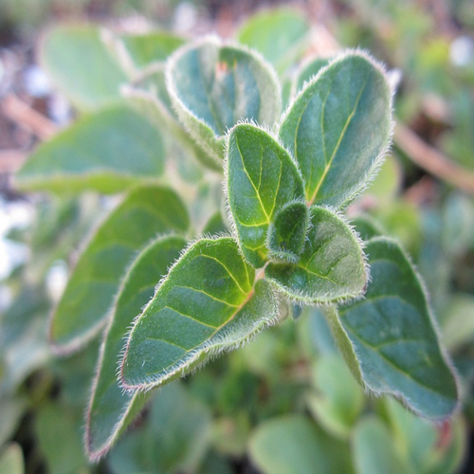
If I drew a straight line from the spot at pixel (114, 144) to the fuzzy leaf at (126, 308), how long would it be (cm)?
approximately 3.9 centimeters
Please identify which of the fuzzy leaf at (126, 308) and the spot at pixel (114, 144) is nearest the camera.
the fuzzy leaf at (126, 308)
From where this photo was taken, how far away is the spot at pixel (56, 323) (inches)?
approximately 3.0 inches
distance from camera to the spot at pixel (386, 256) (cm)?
approximately 6.4 centimeters
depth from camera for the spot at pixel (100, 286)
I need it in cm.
approximately 7.7 centimeters
